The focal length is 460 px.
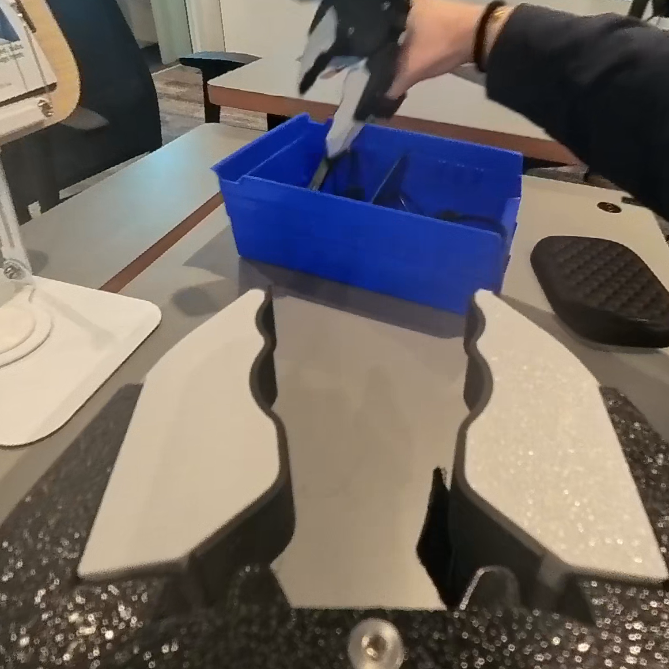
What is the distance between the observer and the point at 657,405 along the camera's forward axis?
37.4cm

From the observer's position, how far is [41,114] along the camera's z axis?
365 millimetres

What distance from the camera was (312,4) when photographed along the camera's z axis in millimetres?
3619

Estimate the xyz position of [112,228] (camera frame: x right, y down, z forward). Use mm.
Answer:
(-255, -125, 565)

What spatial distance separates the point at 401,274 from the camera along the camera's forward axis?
1.479 feet

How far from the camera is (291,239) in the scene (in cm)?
47.7

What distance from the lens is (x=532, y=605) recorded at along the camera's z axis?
0.218 feet

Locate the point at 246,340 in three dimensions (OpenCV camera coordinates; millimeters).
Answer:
(-19, 1, 106)

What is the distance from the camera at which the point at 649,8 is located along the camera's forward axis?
2.262 m

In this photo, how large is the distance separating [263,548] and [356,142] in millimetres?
577

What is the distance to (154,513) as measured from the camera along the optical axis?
7.0cm

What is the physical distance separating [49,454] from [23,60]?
11.75 inches

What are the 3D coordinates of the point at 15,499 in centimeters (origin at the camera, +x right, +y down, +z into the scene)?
(-19.7, 10.3, 31.1)

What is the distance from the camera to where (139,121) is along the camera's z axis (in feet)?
4.211
